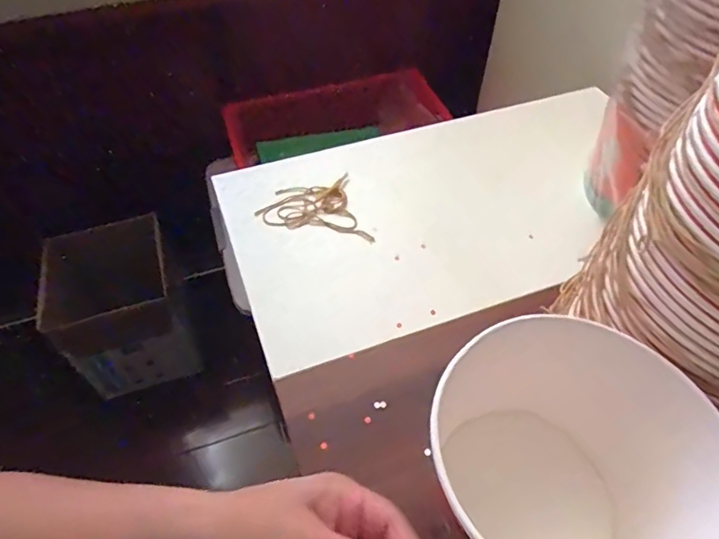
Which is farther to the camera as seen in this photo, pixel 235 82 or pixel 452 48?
pixel 452 48

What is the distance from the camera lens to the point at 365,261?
53.1cm

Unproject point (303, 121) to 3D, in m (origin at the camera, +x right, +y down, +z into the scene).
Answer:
(-0.130, -0.344, 1.142)

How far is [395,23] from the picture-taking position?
1093mm

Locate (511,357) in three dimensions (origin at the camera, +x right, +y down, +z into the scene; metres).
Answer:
(0.109, 0.063, 0.364)

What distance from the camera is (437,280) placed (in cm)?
51.6

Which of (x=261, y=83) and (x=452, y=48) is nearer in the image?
(x=261, y=83)

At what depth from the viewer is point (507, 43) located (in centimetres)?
109.3

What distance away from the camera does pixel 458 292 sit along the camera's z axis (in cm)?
50.8

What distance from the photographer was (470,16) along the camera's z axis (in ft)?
3.819

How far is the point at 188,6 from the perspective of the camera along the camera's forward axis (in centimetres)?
77.6

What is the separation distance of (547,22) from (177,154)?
0.846m

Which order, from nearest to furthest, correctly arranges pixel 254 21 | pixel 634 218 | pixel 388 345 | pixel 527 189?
pixel 634 218
pixel 388 345
pixel 527 189
pixel 254 21

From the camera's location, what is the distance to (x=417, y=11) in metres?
1.091

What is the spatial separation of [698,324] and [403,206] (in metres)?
0.332

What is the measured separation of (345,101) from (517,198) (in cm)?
66.2

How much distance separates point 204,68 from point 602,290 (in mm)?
840

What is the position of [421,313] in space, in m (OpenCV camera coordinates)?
(0.060, 0.043, 0.487)

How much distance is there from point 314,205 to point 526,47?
0.801m

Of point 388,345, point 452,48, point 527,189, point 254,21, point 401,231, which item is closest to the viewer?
point 388,345

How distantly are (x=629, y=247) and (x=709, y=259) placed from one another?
64mm

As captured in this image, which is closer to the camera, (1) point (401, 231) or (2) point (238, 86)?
(1) point (401, 231)

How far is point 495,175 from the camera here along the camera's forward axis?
0.630 meters
